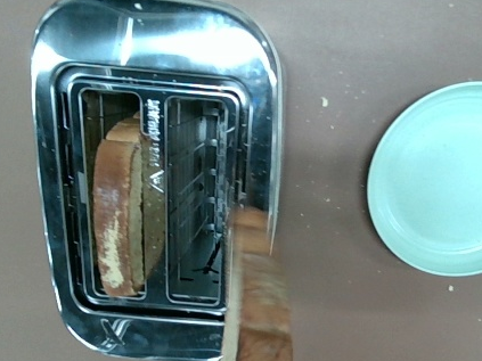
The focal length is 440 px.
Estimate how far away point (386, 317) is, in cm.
52.3
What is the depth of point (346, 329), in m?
0.53
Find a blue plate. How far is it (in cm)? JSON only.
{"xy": [466, 182], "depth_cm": 45.9}
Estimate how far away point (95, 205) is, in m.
0.24
